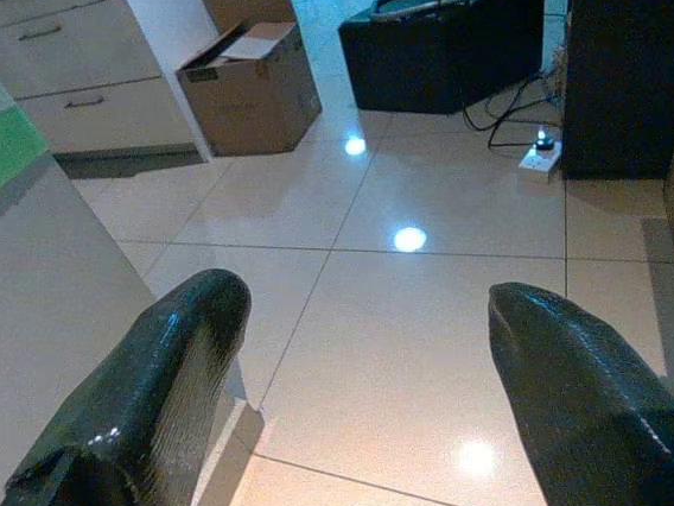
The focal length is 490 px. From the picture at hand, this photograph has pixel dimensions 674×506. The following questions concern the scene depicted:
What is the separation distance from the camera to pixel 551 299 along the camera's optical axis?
0.087 metres

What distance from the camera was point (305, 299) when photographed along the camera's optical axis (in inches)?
42.88

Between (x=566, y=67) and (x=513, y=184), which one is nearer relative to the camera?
(x=566, y=67)

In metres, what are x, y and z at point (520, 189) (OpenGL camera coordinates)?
(0.442, 0.153, -1.171)

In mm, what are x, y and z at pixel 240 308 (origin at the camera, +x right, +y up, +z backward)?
(-20, -12, -100)

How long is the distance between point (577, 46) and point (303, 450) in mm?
899

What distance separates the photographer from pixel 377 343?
0.959 metres

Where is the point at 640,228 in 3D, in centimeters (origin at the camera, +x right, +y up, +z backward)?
(62.3, 5.0, -99.9)

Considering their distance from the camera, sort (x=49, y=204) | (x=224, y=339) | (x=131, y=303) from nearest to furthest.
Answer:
1. (x=224, y=339)
2. (x=49, y=204)
3. (x=131, y=303)

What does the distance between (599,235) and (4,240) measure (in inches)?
40.73

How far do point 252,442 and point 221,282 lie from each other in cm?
85.1

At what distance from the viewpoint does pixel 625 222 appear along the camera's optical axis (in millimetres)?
1017

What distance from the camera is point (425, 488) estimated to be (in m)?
0.760

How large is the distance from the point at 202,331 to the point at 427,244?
1067 mm

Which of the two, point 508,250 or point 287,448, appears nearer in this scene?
point 287,448

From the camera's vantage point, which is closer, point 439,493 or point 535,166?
point 439,493

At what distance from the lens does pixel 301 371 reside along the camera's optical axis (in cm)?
95.9

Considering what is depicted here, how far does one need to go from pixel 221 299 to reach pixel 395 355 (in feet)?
2.870

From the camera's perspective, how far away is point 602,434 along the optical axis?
0.064 meters

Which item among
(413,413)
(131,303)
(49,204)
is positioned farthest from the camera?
(413,413)

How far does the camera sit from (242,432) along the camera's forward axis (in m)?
0.840

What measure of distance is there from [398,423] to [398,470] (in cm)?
8.0

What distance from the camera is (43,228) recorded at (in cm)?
52.3
